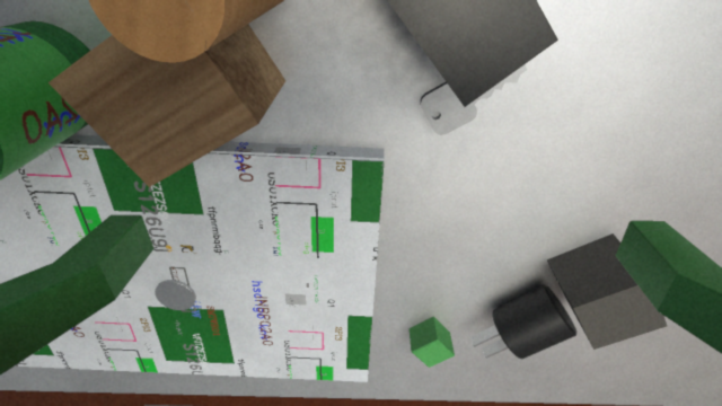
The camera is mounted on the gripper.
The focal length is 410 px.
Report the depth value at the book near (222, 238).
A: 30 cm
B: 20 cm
B
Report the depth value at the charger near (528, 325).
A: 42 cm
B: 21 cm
B
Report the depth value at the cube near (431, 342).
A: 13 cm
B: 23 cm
B
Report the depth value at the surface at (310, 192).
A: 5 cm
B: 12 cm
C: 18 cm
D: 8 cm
C
